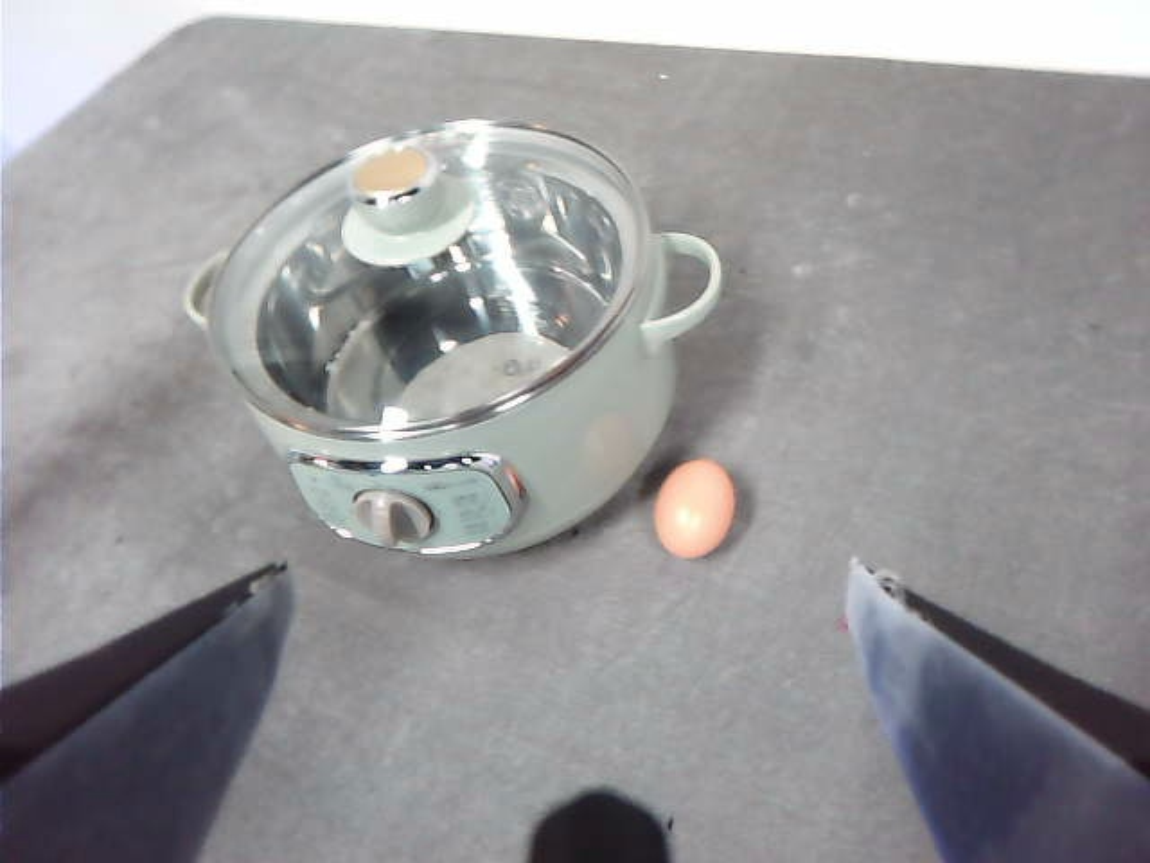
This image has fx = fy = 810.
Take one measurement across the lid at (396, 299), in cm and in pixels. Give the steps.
Actual span ≈ 23.3 cm
Edge pixels: (245, 387), (620, 170)
Span in the image = √((620 - 245)² + (387 - 170)²) = 433 px
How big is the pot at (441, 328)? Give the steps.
Actual span ≈ 23.1 cm
Edge pixels: (287, 467), (641, 202)
Span in the image = √((641 - 287)² + (467 - 202)²) = 442 px
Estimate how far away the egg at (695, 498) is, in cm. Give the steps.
Actual span ≈ 5.4 cm
Edge pixels: (695, 461), (695, 558)
Span in the image = 558 - 461 = 97 px
Depth = focal length · actual span / span in the image = 810 · 5.4 / 97 = 45.1 cm
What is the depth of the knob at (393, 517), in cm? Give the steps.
Actual span ≈ 3.7 cm
Edge pixels: (358, 517), (432, 517)
Span in the image = 432 - 358 = 74 px
Depth = focal length · actual span / span in the image = 810 · 3.7 / 74 = 40.5 cm
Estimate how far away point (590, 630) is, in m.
0.439
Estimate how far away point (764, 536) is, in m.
0.456
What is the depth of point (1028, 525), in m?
0.433
